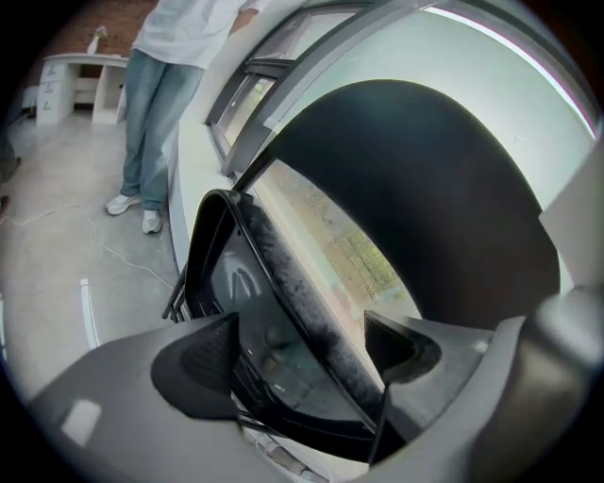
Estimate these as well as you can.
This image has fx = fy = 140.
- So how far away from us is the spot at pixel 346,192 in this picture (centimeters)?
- 15.1 centimeters
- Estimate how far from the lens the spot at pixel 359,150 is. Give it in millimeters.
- 135 millimeters
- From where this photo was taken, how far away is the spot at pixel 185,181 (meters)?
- 0.477 meters
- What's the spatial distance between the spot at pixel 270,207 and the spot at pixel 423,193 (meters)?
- 0.678 meters
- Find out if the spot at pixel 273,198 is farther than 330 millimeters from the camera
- yes
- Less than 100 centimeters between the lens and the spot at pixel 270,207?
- yes
